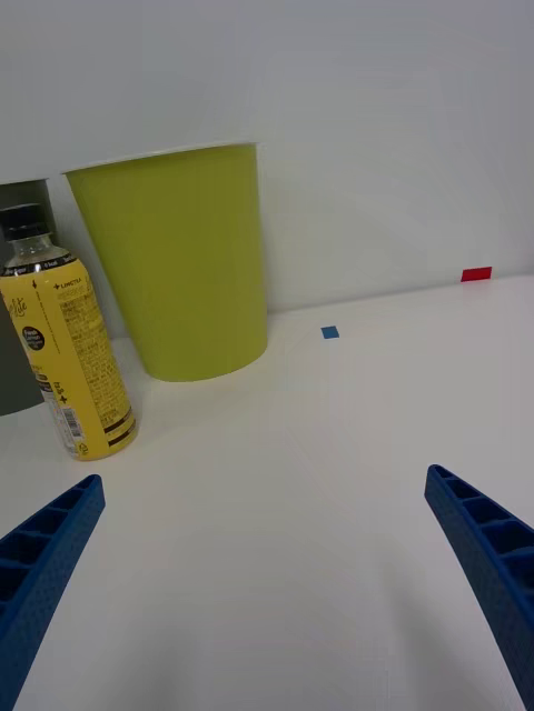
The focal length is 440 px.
| point (306,54) depth | 0.500 meters |
| closer to camera (the light green bin at pixel (184,267) vs the yellow bottle at pixel (73,356)) | The yellow bottle |
| camera proximity point (21,314) vs point (421,186) | Point (21,314) |
